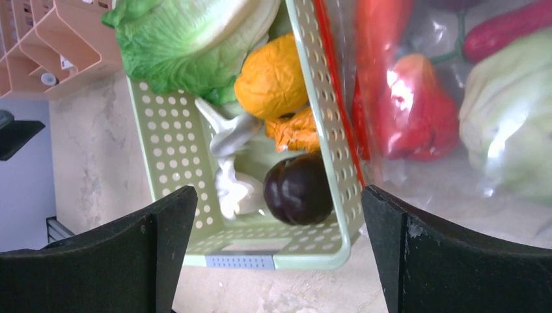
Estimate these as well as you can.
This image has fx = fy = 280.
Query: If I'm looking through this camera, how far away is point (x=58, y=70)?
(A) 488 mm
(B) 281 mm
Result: (A)
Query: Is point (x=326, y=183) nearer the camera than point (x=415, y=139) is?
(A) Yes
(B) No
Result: (B)
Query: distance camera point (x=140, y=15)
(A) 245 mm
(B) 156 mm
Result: (A)
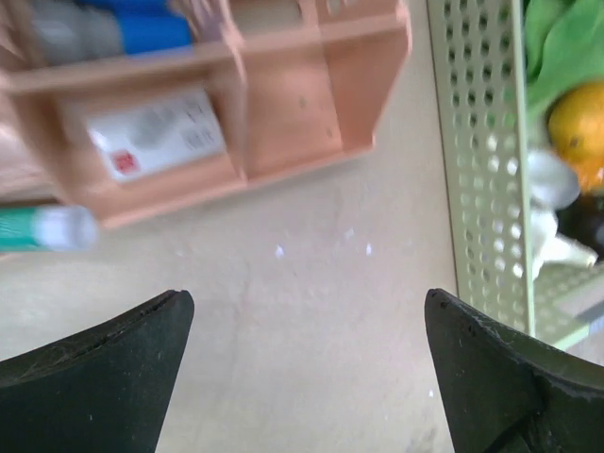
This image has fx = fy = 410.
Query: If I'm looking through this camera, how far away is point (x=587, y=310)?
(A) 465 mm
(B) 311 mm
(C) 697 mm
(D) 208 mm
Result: (B)
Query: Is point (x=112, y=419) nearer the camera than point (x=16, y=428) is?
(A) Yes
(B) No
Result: (B)
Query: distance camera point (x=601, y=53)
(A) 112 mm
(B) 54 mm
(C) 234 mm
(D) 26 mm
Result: (C)
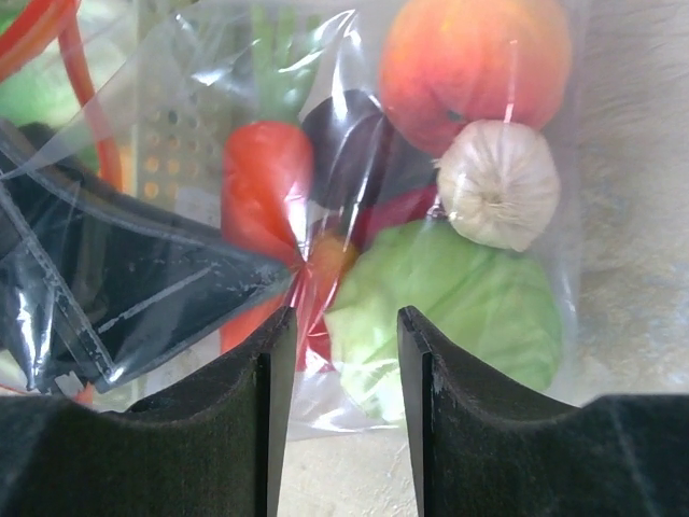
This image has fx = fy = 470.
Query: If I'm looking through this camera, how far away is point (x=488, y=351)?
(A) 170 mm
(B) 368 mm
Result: (A)
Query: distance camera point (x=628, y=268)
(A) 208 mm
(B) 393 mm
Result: (A)
